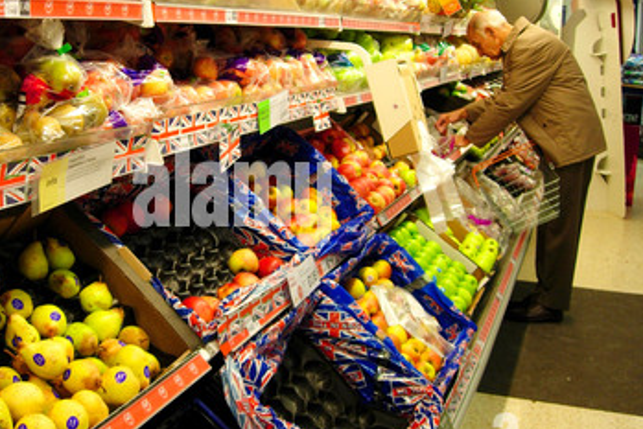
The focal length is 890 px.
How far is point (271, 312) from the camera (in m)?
2.09
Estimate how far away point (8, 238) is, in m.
1.96
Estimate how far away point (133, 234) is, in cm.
222.7
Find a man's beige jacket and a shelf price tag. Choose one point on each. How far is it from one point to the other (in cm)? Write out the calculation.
Man's beige jacket: pixel (540, 98), depth ≈ 378.5 cm
Shelf price tag: pixel (74, 175), depth ≈ 159.8 cm
Difference in the image plane ≈ 166.2 cm
Depth difference = 378.5 - 159.8 = 218.7 cm
Total distance = sqrt(difference in the image plane^2 + depth difference^2) = sqrt(166.2^2 + 218.7^2) = 274.7 cm
